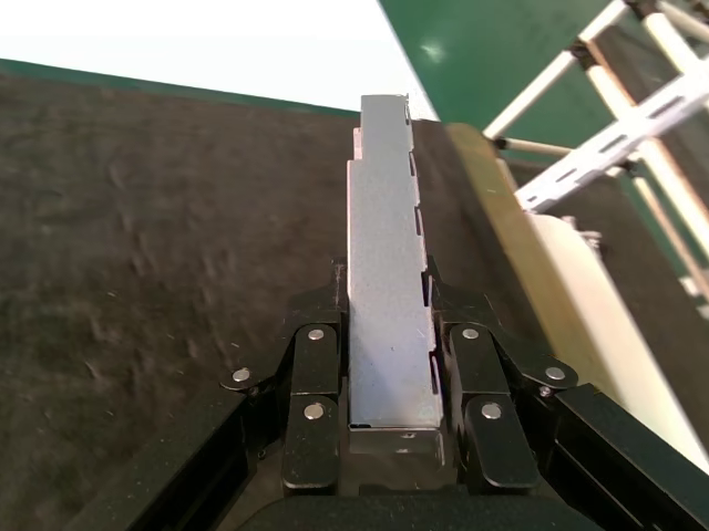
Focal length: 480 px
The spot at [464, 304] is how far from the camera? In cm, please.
about 13.7 cm

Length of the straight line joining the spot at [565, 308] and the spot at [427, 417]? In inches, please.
about 8.7 in

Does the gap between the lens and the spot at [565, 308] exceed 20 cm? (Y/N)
Y

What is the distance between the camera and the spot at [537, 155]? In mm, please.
about 1276 mm

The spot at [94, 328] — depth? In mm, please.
about 173 mm

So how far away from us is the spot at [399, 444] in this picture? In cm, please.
about 12.8 cm

